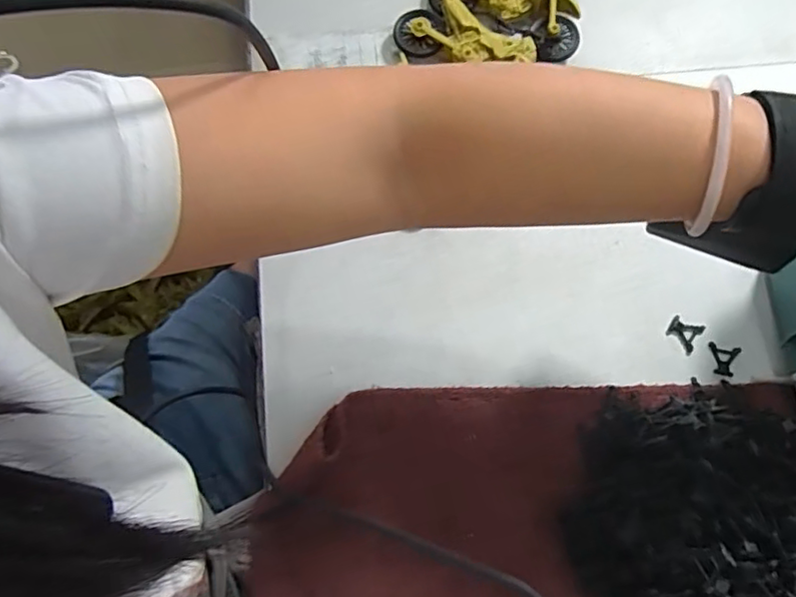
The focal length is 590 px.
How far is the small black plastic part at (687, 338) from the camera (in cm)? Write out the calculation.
Opposite edges: (703, 324), (685, 355)
Actual size ≈ 2.3 cm
Size in the image = √((703 - 685)² + (355 - 324)²) = 36 px
Depth = focal length · actual size / size in the image = 590 · 2.3 / 36 = 37.7 cm
